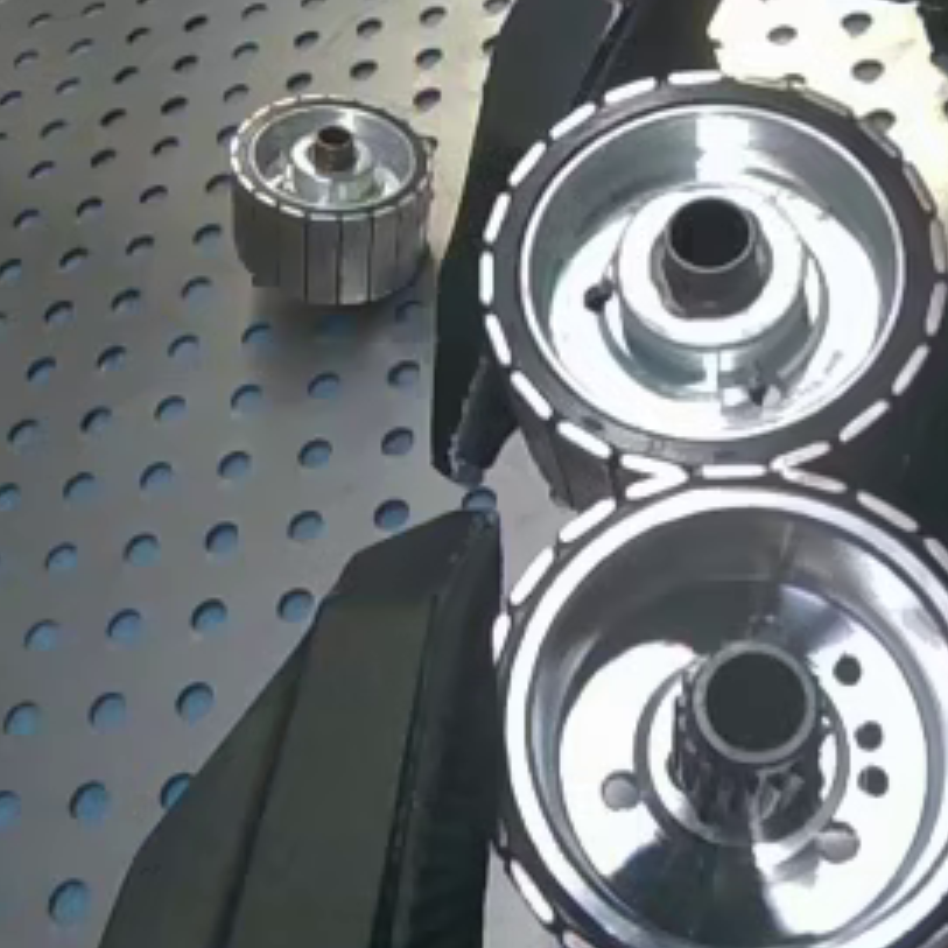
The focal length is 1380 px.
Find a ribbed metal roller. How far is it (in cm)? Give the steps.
Location: (715, 250)
Endpoints: (485, 302), (945, 264)
Apparent size = √((945 − 485)² + (302 − 264)²) = 462 px
True size ≈ 4.0 cm
Depth = focal length × true size ÷ apparent size = 1380 × 4.0 ÷ 462 = 11.9 cm
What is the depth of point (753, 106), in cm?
12.2
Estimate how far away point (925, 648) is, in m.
0.10
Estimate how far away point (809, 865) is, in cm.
9.8
